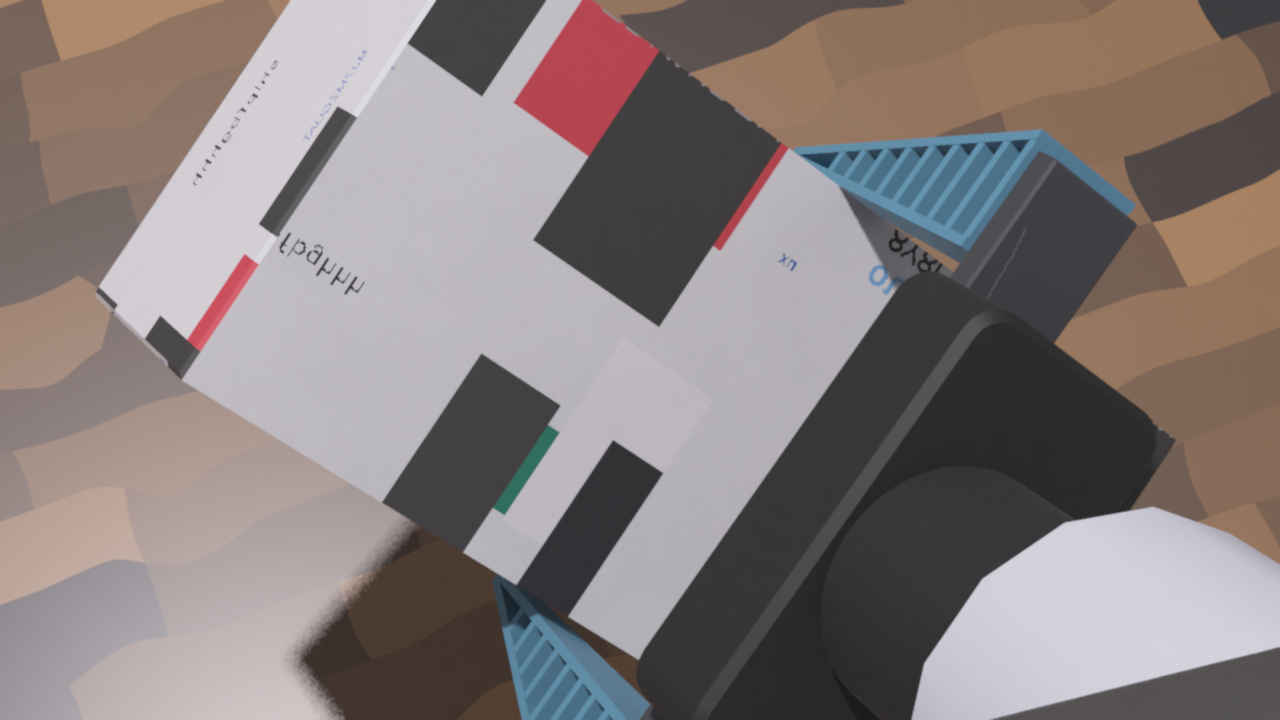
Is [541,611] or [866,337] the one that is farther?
[541,611]

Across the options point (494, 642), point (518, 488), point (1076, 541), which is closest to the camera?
point (1076, 541)

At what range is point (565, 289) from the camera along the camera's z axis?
486 mm

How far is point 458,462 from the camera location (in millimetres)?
486

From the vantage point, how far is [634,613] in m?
0.507

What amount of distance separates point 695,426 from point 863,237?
0.147ft

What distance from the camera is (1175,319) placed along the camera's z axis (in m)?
0.670

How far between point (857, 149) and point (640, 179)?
0.139 feet

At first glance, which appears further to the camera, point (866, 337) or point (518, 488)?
point (518, 488)

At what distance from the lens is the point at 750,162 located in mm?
494

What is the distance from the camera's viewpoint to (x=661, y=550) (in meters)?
0.506

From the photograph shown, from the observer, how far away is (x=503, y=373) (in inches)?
19.09

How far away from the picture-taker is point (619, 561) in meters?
0.503

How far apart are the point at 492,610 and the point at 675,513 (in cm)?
14.9

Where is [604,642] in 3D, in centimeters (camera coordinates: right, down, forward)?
(-0.8, 6.3, 64.3)

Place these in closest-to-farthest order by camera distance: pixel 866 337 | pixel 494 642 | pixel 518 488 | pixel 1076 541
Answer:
pixel 1076 541
pixel 866 337
pixel 518 488
pixel 494 642

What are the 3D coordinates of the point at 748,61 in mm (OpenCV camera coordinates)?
(26, -72, 695)

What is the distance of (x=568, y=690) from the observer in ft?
1.587

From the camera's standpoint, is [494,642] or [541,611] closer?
[541,611]

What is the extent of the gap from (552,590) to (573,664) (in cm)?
2.1

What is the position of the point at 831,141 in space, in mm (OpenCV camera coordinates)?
(46, -52, 687)

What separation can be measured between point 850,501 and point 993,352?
30 millimetres

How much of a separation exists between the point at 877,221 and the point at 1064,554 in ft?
0.476
